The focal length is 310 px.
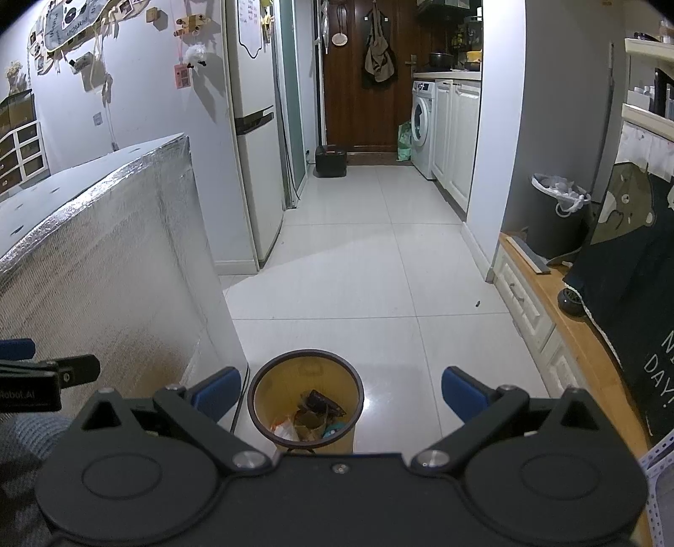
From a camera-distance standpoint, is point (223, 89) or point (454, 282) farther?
point (454, 282)

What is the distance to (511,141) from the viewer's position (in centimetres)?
97.9

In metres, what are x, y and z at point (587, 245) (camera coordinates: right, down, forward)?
(0.731, -0.139, 0.728)

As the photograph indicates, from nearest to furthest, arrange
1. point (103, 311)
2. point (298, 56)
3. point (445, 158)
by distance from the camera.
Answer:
point (103, 311) → point (445, 158) → point (298, 56)

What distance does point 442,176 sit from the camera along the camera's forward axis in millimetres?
2009

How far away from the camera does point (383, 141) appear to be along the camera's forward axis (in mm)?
2888

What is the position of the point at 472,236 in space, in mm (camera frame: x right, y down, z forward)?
(650, -286, 1498)

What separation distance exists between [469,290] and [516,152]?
61.1 centimetres

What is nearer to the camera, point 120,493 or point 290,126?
point 120,493

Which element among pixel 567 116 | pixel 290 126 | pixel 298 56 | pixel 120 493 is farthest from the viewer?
pixel 298 56

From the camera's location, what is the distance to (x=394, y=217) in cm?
183.3

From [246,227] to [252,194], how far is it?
0.480ft

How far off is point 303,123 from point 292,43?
809 mm

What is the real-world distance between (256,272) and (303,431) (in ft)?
2.90

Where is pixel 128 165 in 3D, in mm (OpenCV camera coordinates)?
(-322, -189, 358)

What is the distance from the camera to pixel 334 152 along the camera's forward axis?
2350 millimetres

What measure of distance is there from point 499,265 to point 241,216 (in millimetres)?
1105

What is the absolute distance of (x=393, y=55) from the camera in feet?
7.68

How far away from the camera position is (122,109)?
883mm

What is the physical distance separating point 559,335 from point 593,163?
0.72 m

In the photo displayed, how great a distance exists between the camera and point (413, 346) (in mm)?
1045

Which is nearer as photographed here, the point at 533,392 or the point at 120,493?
the point at 120,493

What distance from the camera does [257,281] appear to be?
1.36 metres
